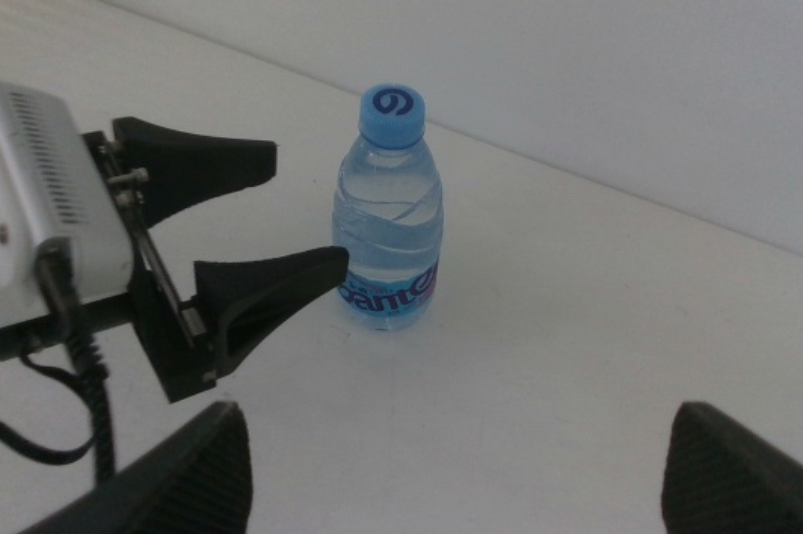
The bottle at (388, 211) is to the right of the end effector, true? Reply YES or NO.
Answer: NO.
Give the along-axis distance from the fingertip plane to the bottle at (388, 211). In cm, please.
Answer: 25.1 cm.
